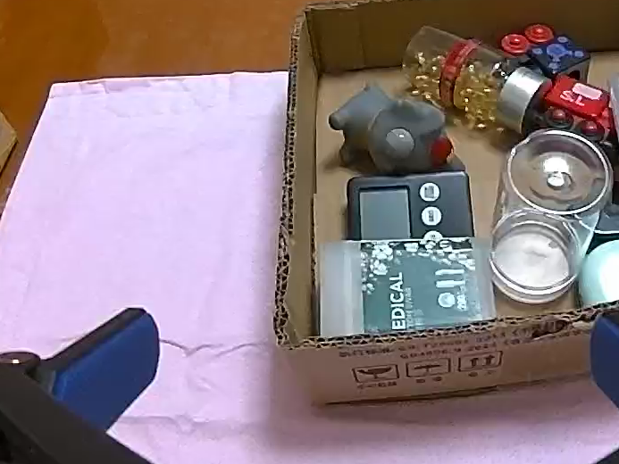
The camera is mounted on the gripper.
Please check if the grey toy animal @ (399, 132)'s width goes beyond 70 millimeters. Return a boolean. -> False
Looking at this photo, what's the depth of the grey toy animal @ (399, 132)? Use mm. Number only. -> 360
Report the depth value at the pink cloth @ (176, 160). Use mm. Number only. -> 439
